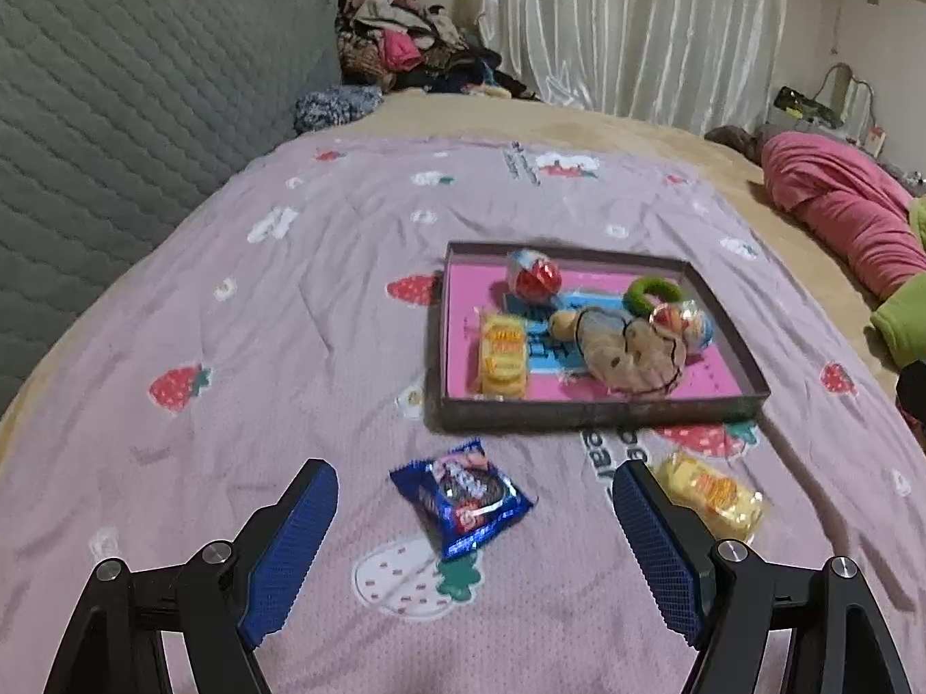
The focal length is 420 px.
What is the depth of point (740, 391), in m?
0.363
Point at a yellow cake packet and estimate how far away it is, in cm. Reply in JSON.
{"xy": [726, 508], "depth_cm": 23.9}
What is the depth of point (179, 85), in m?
0.516
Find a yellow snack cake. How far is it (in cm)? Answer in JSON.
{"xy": [503, 350], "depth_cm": 34.7}
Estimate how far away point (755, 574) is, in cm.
6.2
